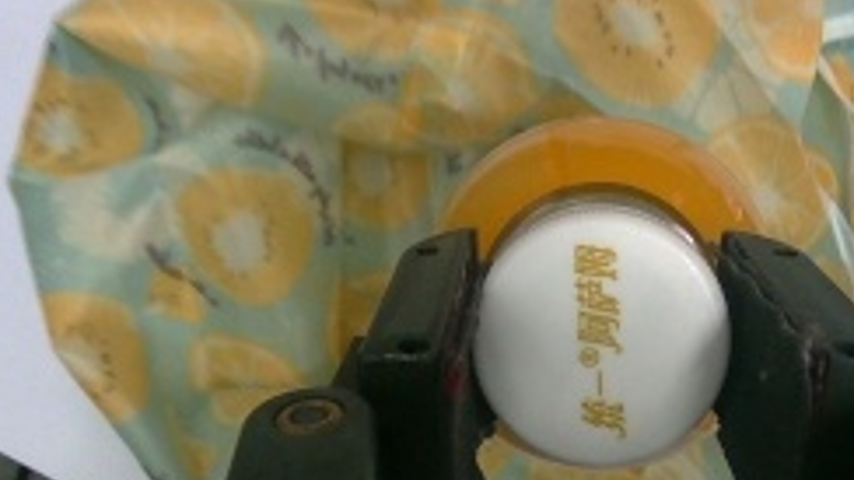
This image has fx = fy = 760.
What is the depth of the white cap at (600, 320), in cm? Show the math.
Physical size ~ 3.3 cm
Edge pixels: (600, 201), (600, 464)
Size in pixels = 464 - 201 = 263 px
Depth = focal length * physical size / size in pixels = 760 * 3.3 / 263 = 9.5 cm
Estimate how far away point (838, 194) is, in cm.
25.1
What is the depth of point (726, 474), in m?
0.219
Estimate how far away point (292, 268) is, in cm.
25.4
